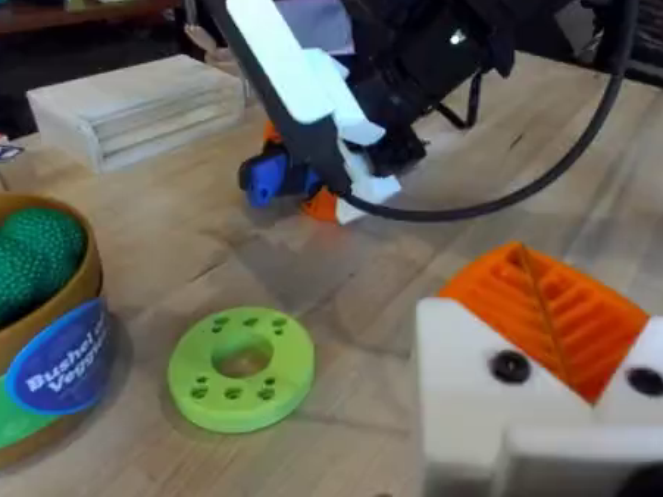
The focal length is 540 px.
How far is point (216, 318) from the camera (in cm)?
35.8
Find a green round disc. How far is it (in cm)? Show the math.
Location: (240, 371)
Edges: (168, 369), (313, 369)
Size in pixels = 313 - 168 = 145 px
Real size ~ 8.7 cm
Depth = focal length * real size / size in pixels = 540 * 8.7 / 145 = 32.4 cm
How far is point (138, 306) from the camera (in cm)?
38.9
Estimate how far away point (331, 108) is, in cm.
33.0
